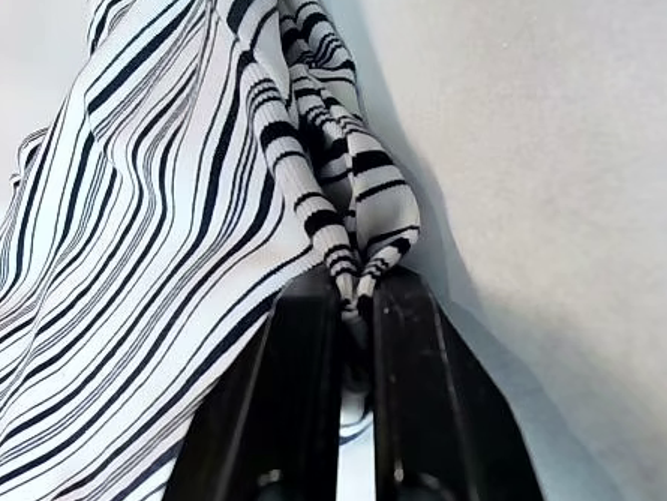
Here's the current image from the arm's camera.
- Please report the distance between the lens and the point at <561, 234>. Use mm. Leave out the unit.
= 75
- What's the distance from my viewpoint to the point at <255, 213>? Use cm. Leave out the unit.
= 11.9
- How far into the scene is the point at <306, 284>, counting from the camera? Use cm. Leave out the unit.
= 8.3
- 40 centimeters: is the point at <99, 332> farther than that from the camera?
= No.
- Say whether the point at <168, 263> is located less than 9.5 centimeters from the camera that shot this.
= No.
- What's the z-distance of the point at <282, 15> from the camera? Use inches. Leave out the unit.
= 4.8
